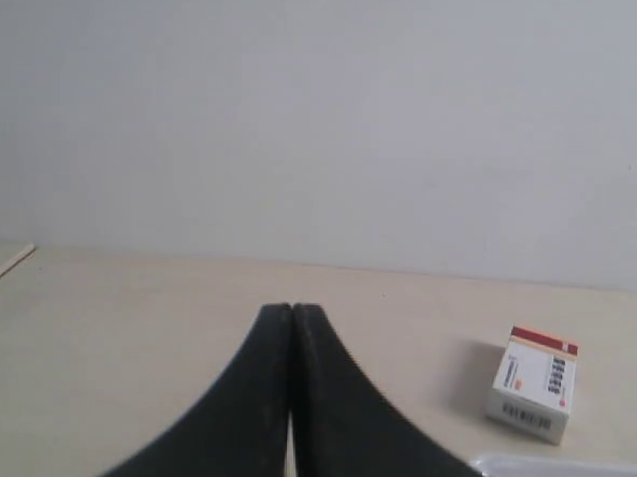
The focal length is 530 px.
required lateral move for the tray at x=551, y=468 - Right.
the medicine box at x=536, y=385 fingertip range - 16 inches.
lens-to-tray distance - 16 inches.
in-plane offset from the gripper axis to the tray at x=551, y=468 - Right: 8 inches; down: 10 inches.
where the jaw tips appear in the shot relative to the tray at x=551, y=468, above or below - Above.
